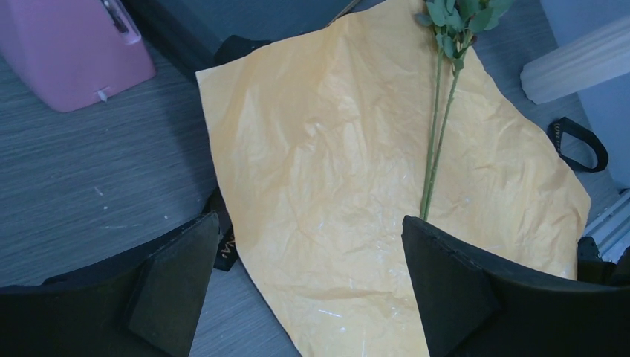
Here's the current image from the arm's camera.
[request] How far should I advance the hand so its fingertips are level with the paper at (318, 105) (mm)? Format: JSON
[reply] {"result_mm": 228}
